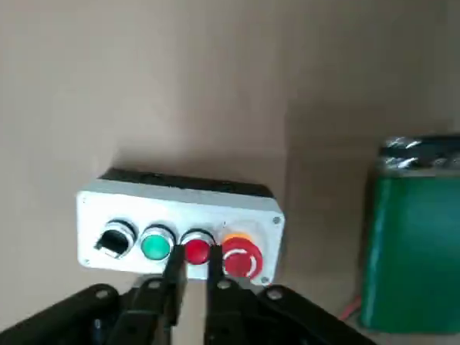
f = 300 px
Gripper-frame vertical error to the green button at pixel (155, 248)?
down 2.7 cm
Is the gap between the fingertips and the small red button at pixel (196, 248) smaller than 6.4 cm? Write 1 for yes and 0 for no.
0
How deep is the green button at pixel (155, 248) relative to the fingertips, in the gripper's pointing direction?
~8.0 cm
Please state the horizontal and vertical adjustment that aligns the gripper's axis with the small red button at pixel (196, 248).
left 0.7 cm, then down 2.7 cm
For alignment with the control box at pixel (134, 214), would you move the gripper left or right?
left
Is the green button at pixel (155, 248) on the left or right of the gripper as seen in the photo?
left
